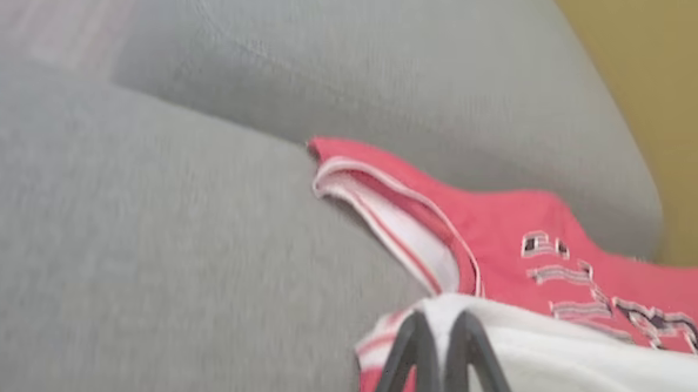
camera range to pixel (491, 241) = 32 centimeters
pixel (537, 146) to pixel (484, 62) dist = 10 centimeters
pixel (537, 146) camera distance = 53 centimeters
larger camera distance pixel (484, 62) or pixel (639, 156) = pixel (639, 156)
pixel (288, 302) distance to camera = 23 centimeters
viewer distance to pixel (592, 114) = 64 centimeters
